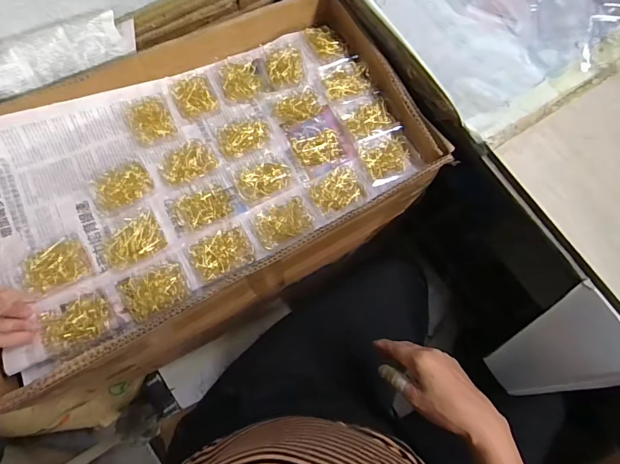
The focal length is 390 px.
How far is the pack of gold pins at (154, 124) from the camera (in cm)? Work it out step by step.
Opposite edges: (141, 98), (160, 140)
Real size ≈ 6.0 cm
Size in pixels = √((160 - 141)² + (140 - 98)²) = 46 px
Depth = focal length · real size / size in pixels = 390 · 6.0 / 46 = 50.9 cm
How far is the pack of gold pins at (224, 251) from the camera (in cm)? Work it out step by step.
Opposite edges: (192, 265), (248, 238)
Real size ≈ 7.4 cm
Size in pixels = √((248 - 192)² + (265 - 238)²) = 62 px
Depth = focal length · real size / size in pixels = 390 · 7.4 / 62 = 46.5 cm
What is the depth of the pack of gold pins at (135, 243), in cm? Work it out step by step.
Opposite edges: (105, 259), (160, 225)
Real size ≈ 7.6 cm
Size in pixels = √((160 - 105)² + (259 - 225)²) = 65 px
Depth = focal length · real size / size in pixels = 390 · 7.6 / 65 = 45.6 cm
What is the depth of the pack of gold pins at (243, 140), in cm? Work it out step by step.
Opposite edges: (218, 147), (268, 126)
Real size ≈ 7.3 cm
Size in pixels = √((268 - 218)² + (147 - 126)²) = 54 px
Depth = focal length · real size / size in pixels = 390 · 7.3 / 54 = 52.7 cm
